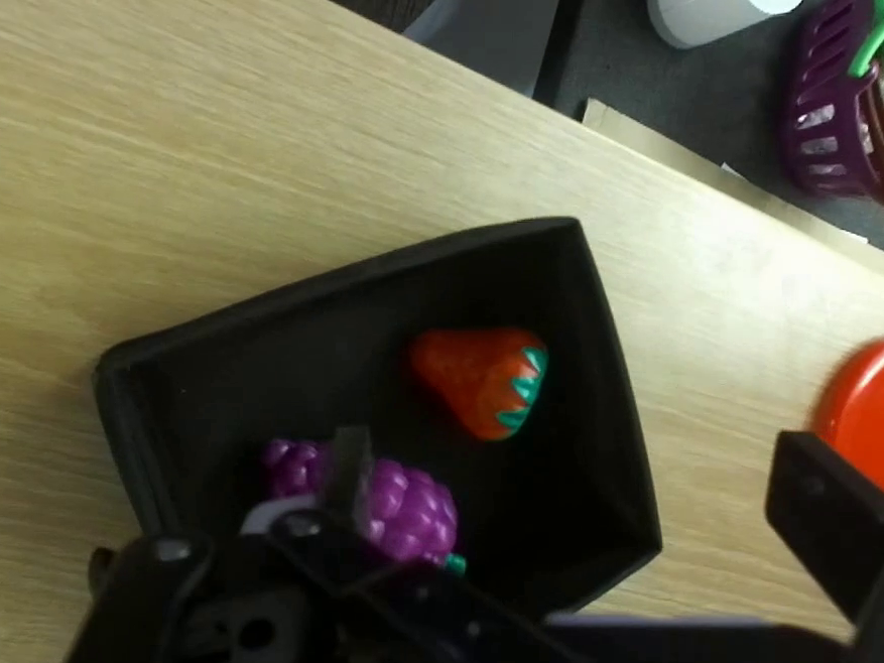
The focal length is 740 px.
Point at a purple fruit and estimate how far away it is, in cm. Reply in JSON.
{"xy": [411, 530], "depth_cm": 25.4}
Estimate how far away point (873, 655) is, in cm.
8.0
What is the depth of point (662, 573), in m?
0.366
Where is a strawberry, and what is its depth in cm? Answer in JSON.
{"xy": [483, 366], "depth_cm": 26.8}
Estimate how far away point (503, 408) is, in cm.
26.5
